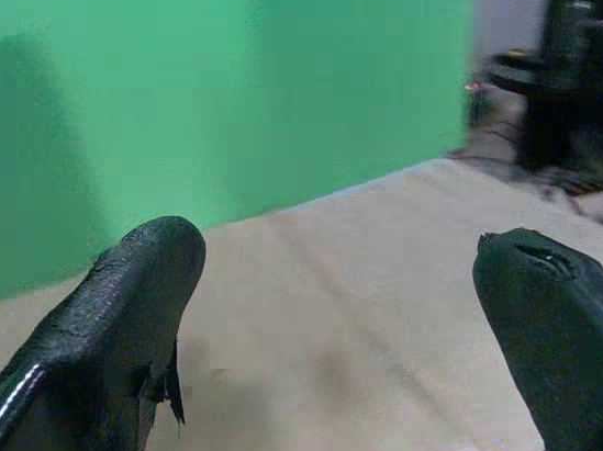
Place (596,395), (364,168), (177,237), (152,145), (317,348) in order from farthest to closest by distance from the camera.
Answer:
1. (364,168)
2. (152,145)
3. (317,348)
4. (177,237)
5. (596,395)

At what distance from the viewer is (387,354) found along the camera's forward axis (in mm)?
290

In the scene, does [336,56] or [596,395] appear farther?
[336,56]

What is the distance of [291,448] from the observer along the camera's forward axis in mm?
243

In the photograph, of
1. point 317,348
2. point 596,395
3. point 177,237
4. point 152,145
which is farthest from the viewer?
point 152,145

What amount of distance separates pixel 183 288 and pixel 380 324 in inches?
9.53

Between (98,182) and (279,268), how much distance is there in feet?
0.56

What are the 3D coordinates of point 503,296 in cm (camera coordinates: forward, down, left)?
(8.9, 1.4, -4.0)

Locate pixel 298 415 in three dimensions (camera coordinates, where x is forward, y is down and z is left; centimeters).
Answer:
(25.9, 10.9, 0.2)

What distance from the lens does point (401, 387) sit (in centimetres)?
26.7

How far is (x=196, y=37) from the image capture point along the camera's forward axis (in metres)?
0.35

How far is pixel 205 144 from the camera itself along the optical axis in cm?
40.1

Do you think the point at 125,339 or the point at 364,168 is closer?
the point at 125,339

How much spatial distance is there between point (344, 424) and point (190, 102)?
276 millimetres

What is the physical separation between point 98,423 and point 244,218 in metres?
0.39

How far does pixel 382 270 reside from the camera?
1.194 feet

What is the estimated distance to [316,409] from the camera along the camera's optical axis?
26.1 centimetres

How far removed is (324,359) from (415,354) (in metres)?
0.06

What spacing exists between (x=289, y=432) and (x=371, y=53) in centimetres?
34.1

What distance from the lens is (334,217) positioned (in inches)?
17.14

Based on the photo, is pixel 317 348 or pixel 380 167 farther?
pixel 380 167

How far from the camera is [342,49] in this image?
0.41 metres

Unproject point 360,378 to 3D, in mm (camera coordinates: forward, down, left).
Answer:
(277, 94, -37)
